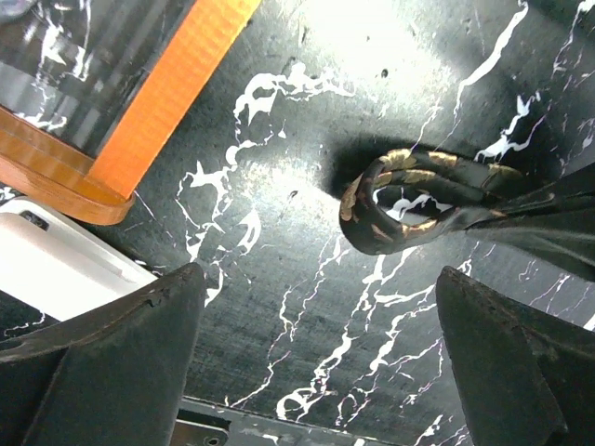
Report the depth value at the small white block seen at 41,269. A rough figure will do. Reply in plain English.
Answer: The image puts the small white block seen at 41,269 at a depth of 19 cm.
Tell me the distance between the spot at pixel 410,331 and the small white block seen at 41,269. A rough figure will do. Reply in plain English.
Answer: The segment joining the spot at pixel 410,331 and the small white block seen at 41,269 has a length of 23 cm.
Work out how far the spot at pixel 252,119 is from the camera's viewpoint. A rough figure will do. Reply in plain English.
Answer: The image puts the spot at pixel 252,119 at a depth of 21 cm.
Guess how far the spot at pixel 199,27 is from the lens. A rough figure will do. Reply in plain English.
Answer: Measured from the camera, the spot at pixel 199,27 is 17 cm away.
